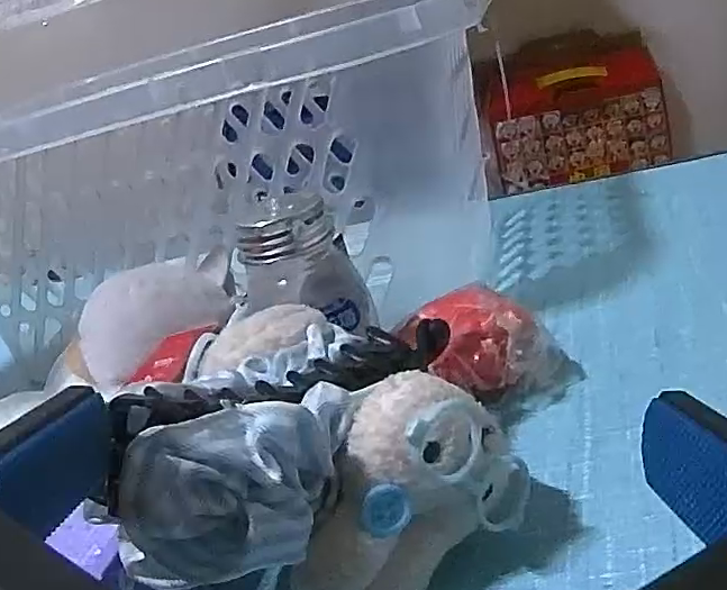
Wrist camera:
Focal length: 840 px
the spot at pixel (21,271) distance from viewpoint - 34.3 cm
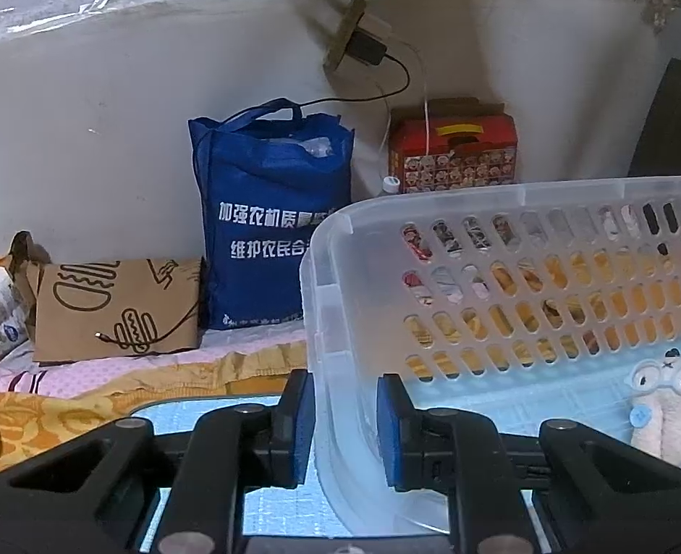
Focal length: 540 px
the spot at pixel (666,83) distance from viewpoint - 104.1 cm
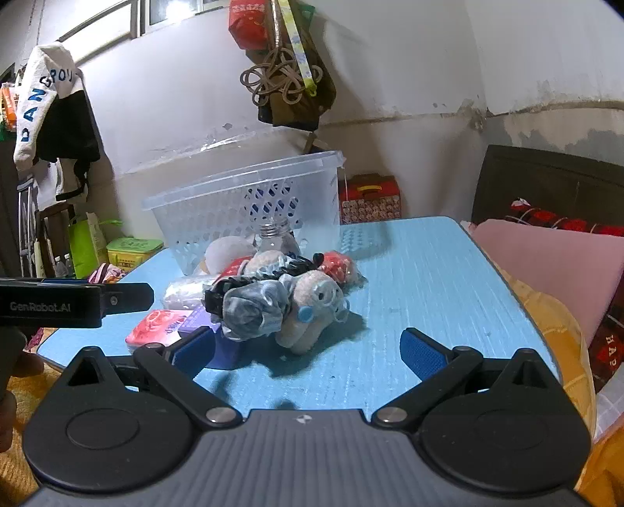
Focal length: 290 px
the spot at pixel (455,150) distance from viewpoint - 109.0 cm
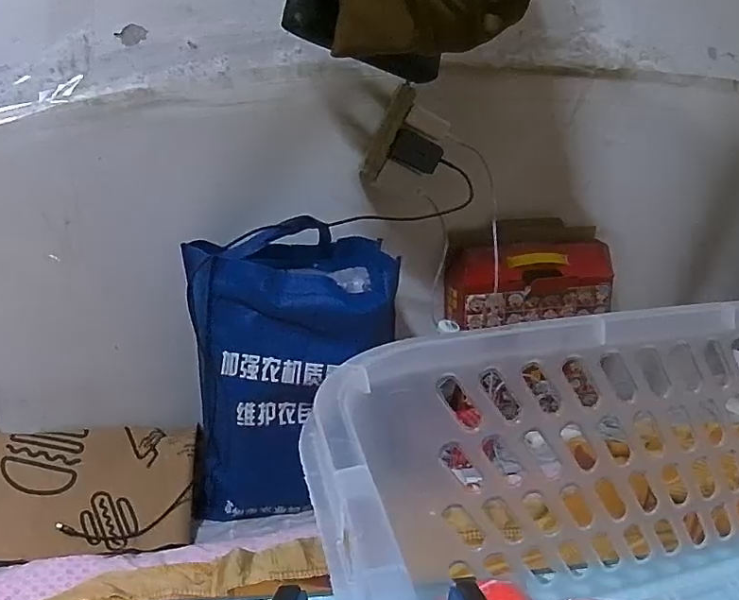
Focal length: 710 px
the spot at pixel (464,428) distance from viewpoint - 23.6 cm
